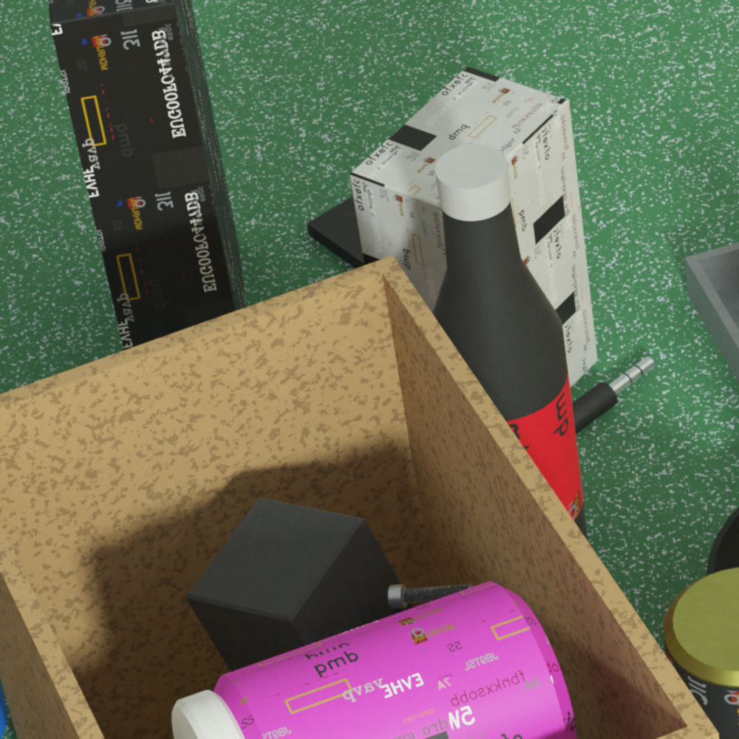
Prompt: Tell me the distance from the viewpoint to the bolt at pixel (406, 596).
a. 2.1 feet b. 9.9 feet c. 0.9 feet d. 4.5 feet
Response: d. 4.5 feet

Prompt: is the plug at pixel (606, 394) closer than 3 feet to the camera
a. Yes b. No
Response: b. No

Prompt: Which has more distance from the camera: the spot at pixel (375, 226) or the cube at pixel (290, 582)?
a. the cube at pixel (290, 582) b. the spot at pixel (375, 226)
Response: b. the spot at pixel (375, 226)

Prompt: How far do you reckon the spot at pixel (375, 226) is from the plug at pixel (606, 394)?
a. 0.8 feet b. 0.5 feet c. 0.3 feet
Response: b. 0.5 feet

